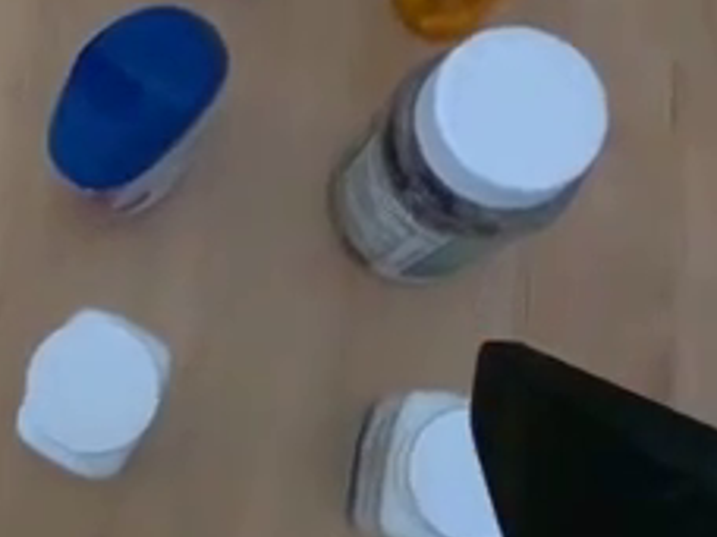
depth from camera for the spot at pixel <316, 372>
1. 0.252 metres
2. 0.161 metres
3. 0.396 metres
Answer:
3
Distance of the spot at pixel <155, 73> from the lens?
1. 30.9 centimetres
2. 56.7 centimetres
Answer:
1
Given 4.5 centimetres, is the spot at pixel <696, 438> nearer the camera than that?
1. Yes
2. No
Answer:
2
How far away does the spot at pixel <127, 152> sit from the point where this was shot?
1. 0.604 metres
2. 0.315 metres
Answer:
2
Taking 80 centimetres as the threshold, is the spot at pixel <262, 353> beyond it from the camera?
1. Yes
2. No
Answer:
2
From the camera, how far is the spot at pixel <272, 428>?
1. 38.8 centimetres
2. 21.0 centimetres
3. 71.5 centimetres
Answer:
1
